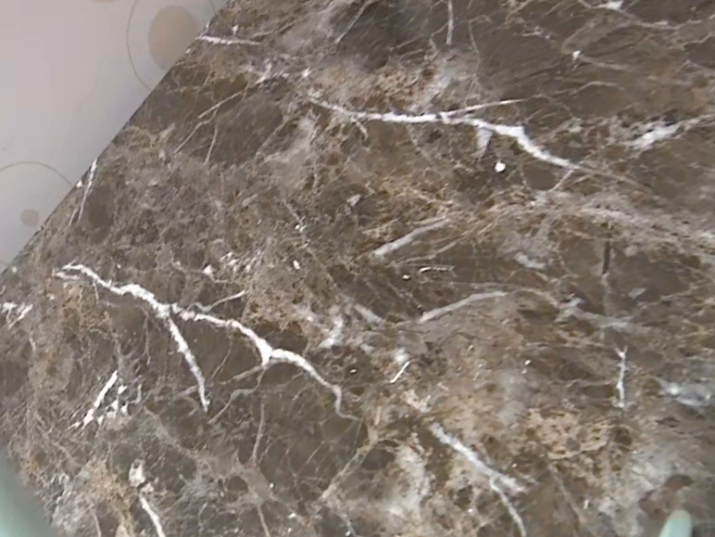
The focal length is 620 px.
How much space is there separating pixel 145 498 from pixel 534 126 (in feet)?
0.93

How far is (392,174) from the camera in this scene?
0.39 meters

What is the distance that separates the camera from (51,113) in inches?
23.02

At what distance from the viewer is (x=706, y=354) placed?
263 mm

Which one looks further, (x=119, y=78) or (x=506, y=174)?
(x=119, y=78)

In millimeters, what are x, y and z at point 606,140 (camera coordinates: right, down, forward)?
(115, -54, 340)

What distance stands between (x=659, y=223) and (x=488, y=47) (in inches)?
6.30

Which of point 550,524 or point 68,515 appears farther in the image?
point 68,515

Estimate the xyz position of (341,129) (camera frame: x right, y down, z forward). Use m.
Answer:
(-0.015, -0.082, 0.431)

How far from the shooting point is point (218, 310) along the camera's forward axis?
1.268ft

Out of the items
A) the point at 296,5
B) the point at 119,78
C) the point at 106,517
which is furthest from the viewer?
the point at 119,78

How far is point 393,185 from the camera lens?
1.254 feet

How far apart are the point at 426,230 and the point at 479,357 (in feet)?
0.27

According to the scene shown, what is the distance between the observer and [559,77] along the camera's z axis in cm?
37.6

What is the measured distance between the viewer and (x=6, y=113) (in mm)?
556

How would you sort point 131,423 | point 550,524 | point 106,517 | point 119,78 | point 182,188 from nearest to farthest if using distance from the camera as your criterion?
point 550,524
point 106,517
point 131,423
point 182,188
point 119,78

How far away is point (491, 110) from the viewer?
0.38m

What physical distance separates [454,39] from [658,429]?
0.27 m

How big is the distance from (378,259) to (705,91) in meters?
0.16

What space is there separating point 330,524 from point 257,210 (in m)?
0.21

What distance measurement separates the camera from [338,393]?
31.7 centimetres

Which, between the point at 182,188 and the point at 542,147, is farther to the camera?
the point at 182,188

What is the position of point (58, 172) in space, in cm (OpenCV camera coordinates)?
(-30.3, -9.0, 60.6)
